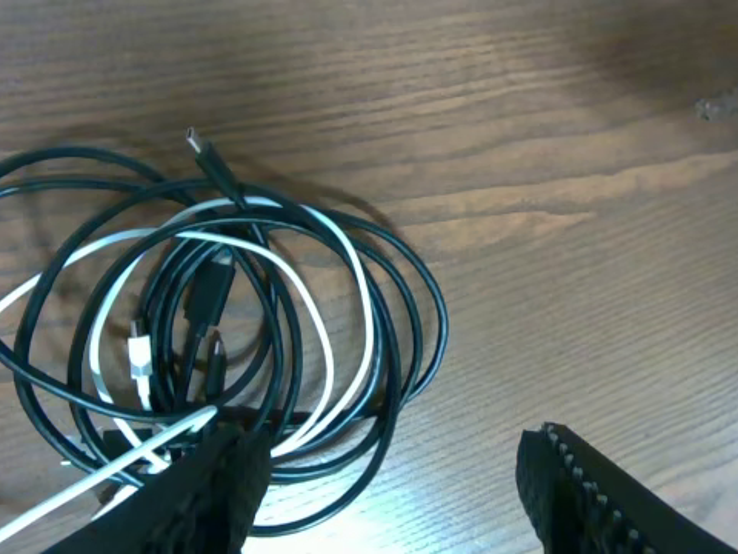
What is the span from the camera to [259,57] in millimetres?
245

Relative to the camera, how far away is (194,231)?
8.42 inches

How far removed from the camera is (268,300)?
0.746ft

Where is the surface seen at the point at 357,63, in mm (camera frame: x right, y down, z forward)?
(-6, -109, 256)

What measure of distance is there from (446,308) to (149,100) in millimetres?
171

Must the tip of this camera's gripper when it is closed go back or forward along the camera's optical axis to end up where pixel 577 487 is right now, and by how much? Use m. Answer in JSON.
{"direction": "back", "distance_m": 0.028}

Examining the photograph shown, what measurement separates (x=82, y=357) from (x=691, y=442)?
1.064ft

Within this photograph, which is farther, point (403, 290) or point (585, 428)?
point (585, 428)

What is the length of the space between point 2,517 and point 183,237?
0.13 m

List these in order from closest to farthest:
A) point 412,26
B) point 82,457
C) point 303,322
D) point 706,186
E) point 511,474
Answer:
point 511,474
point 82,457
point 303,322
point 412,26
point 706,186

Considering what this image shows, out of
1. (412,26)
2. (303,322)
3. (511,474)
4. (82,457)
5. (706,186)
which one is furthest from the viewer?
(706,186)

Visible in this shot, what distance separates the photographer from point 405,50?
0.26m

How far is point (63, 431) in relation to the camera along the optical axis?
0.21m

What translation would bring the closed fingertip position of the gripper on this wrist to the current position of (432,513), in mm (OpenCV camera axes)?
(28, 83, 150)

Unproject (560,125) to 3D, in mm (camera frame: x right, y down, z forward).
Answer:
(110, -87, 281)

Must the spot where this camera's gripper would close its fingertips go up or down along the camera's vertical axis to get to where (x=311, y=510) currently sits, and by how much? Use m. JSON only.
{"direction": "down", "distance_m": 0.074}

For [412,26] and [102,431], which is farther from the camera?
[412,26]

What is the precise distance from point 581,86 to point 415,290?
0.524 feet

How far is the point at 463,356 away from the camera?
25.6 cm

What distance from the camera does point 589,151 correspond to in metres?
0.28

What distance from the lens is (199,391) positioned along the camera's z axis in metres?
0.23

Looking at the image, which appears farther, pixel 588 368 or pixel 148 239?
pixel 588 368

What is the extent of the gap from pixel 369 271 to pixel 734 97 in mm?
275

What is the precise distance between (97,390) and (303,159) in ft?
0.45

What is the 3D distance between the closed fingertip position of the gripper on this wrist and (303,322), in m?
0.15

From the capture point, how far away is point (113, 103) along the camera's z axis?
0.748 ft

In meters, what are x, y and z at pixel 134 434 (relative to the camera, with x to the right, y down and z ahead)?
(-0.094, 0.063, 0.205)
